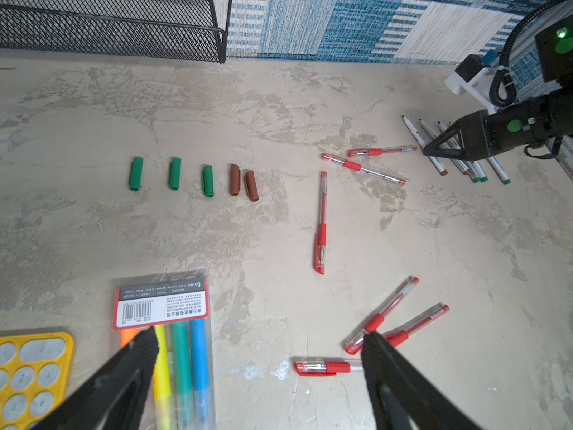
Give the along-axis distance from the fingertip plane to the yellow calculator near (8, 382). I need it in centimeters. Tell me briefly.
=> 5.8cm along the approach axis.
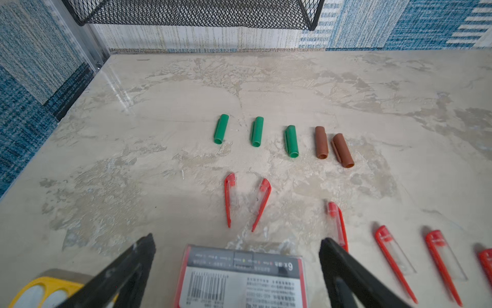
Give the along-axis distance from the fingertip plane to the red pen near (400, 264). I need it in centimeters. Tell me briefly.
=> 2.6cm along the approach axis.
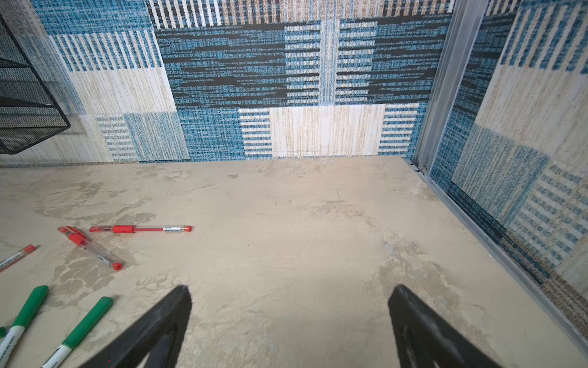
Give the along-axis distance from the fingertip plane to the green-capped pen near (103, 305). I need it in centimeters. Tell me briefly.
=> 7.5cm along the approach axis.
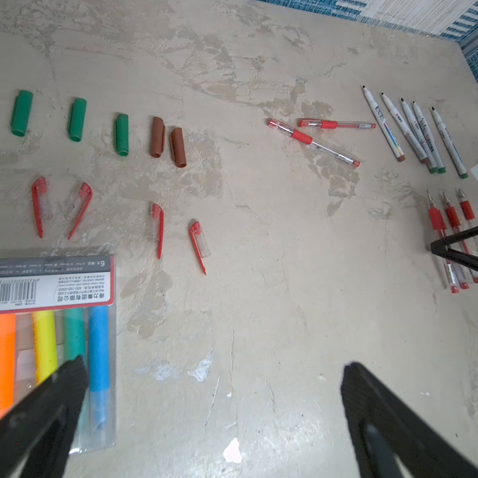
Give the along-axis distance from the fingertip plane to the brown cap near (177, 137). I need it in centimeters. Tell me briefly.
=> 25.3cm along the approach axis.
